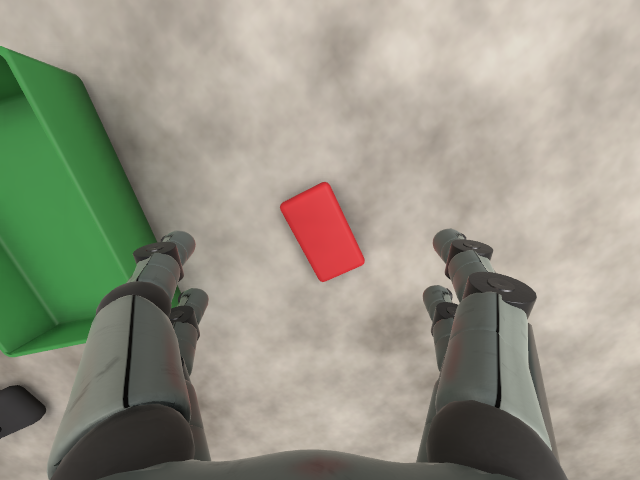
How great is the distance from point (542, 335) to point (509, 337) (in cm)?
50.9

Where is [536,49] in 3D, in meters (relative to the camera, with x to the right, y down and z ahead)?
(0.263, -0.232, 0.277)

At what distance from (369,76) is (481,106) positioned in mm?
151

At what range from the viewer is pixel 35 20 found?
0.275 m

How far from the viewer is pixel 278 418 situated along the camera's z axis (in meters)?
0.470

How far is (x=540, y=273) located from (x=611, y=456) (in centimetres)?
51.0

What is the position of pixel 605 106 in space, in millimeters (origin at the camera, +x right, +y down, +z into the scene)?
(369, -172, 294)

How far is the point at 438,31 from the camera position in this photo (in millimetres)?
273

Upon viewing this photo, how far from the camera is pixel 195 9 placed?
0.270 metres

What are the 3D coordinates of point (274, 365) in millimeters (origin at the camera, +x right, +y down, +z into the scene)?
(-85, 236, 428)

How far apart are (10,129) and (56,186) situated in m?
0.083

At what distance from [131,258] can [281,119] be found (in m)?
0.273

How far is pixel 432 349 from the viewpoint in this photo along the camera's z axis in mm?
413

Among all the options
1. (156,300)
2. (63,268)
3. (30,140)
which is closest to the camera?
(156,300)

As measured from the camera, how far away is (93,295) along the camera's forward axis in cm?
37.9

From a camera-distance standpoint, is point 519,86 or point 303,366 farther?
point 303,366

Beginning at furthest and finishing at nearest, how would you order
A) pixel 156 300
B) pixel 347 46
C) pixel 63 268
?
pixel 63 268 → pixel 347 46 → pixel 156 300

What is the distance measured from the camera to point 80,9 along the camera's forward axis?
0.271 metres

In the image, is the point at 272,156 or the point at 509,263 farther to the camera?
the point at 509,263

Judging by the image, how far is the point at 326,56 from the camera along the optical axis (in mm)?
282

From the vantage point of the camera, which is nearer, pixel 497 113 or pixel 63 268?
pixel 497 113

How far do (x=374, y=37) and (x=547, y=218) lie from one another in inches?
13.83

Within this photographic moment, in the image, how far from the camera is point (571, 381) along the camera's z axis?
0.430 metres
